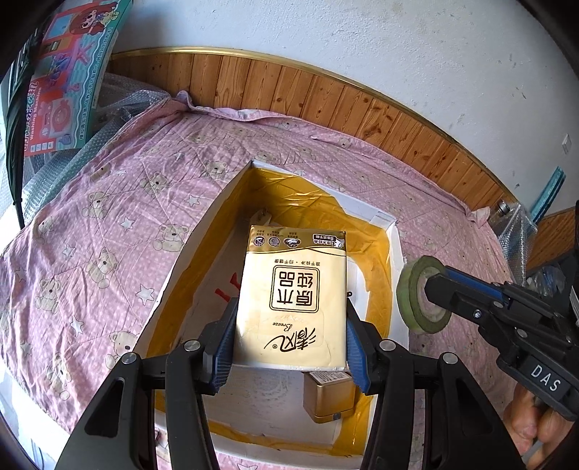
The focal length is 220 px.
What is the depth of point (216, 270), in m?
0.30
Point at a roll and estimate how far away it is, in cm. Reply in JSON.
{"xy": [421, 315], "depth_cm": 10.2}
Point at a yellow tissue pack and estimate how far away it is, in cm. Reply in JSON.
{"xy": [292, 294], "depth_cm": 10.2}
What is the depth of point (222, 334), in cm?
8.5
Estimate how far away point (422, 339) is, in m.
0.32
